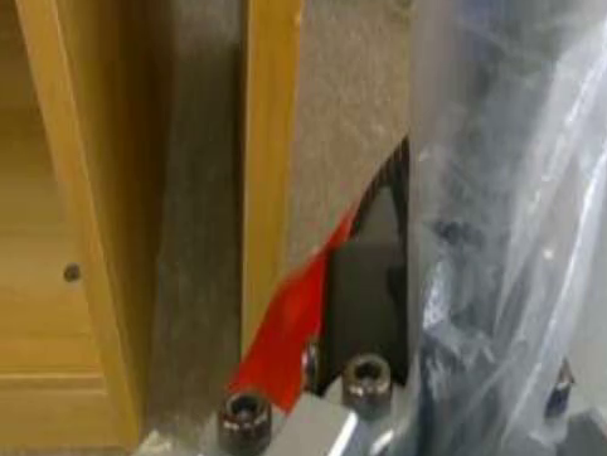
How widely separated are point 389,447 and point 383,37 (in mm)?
773

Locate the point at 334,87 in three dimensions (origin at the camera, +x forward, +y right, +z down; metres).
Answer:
(0.770, 0.039, -0.132)

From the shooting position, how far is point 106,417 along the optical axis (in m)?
0.497

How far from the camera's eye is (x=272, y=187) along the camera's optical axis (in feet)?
1.160

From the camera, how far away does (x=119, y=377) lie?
0.457 m

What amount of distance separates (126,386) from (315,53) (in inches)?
17.46

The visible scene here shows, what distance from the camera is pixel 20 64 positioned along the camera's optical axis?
0.598m

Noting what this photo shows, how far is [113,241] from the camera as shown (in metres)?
0.389

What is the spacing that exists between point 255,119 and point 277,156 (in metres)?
0.023

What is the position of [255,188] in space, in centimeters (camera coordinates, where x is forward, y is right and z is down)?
(35.6, -2.7, -1.7)

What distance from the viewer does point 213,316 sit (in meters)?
0.597

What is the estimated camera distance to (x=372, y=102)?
76.5 cm

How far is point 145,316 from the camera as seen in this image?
0.527 meters

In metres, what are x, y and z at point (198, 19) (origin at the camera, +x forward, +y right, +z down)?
(0.800, -0.133, -0.200)

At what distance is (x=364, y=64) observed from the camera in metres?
0.798

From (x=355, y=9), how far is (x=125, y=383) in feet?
1.766
